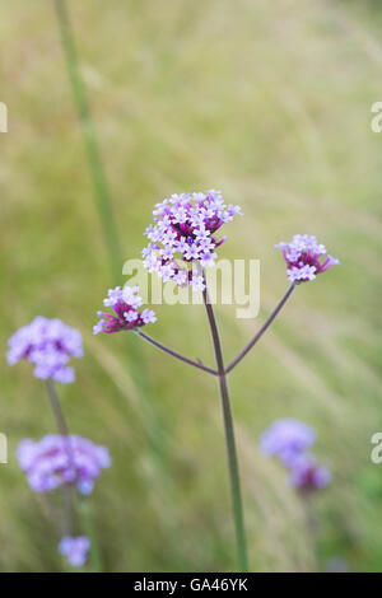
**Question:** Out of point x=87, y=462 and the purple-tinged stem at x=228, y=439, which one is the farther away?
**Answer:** point x=87, y=462

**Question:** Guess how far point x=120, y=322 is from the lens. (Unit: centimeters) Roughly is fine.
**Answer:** 32

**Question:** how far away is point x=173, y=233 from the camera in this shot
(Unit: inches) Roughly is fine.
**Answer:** 12

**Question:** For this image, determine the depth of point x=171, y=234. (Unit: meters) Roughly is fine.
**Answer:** 0.31

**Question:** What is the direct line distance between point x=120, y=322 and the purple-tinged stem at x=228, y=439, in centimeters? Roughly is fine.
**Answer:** 5

